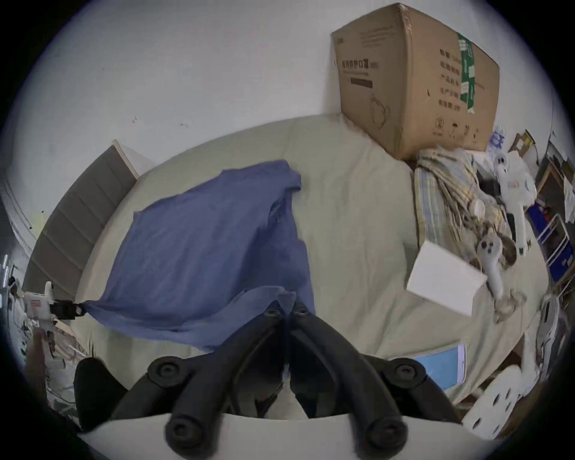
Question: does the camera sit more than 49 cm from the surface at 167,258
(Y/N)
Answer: N

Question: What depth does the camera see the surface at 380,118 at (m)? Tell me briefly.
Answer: In camera coordinates, the surface at 380,118 has a depth of 0.442 m.

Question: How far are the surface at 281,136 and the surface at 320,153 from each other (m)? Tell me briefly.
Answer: The distance from the surface at 281,136 to the surface at 320,153 is 0.251 m.

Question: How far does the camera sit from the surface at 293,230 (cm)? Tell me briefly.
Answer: The camera sees the surface at 293,230 at a depth of 31.7 cm.

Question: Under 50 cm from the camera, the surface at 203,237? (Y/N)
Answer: Y

